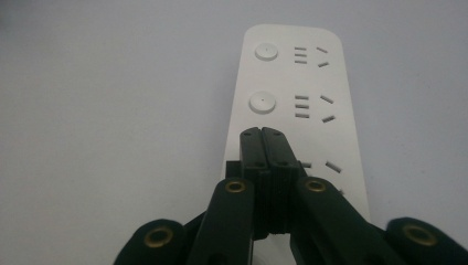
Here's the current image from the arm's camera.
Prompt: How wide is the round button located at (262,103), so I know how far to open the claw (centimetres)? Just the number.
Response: 1.4

